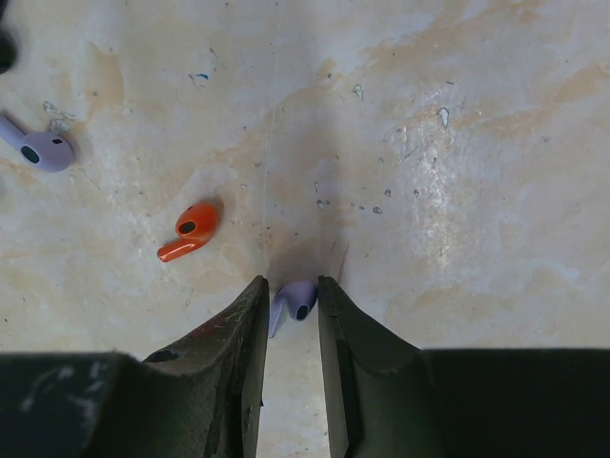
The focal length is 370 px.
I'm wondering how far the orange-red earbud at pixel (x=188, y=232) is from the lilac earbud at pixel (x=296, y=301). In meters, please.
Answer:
roughly 0.050 m
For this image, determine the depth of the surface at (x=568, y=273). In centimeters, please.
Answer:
roughly 14.2 cm
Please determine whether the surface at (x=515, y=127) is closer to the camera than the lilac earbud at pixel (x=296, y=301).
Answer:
yes
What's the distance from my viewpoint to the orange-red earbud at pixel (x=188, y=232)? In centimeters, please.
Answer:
roughly 13.1 cm
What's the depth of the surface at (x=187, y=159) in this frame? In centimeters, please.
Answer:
roughly 13.8 cm
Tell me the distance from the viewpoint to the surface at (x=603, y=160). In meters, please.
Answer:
roughly 0.127 m
